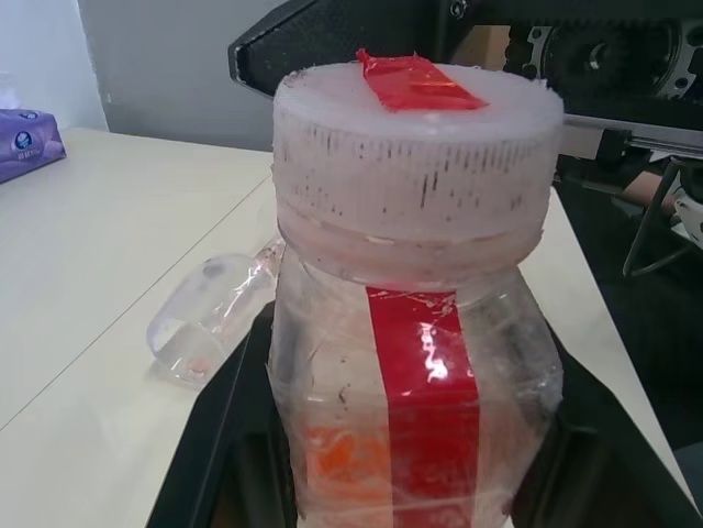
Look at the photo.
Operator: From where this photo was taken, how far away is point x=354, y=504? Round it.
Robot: I'd say 6 centimeters.
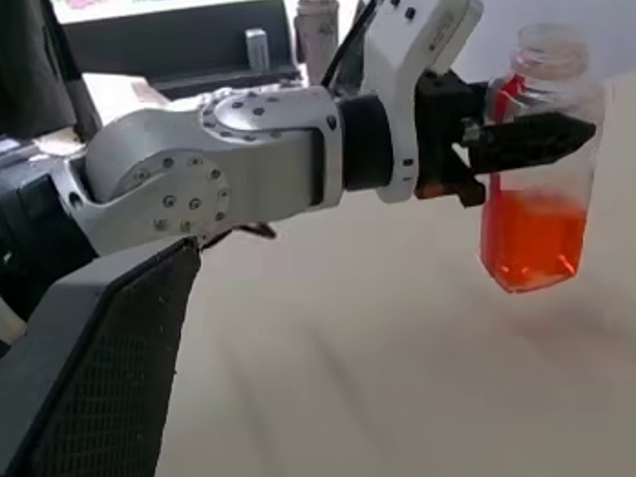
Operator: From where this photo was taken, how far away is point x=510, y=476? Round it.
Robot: I'd say 37 centimeters.
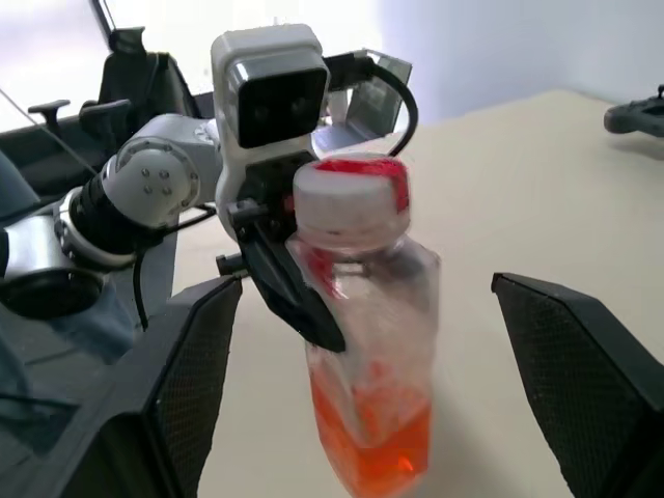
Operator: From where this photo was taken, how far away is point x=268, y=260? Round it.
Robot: I'd say 17 centimeters.
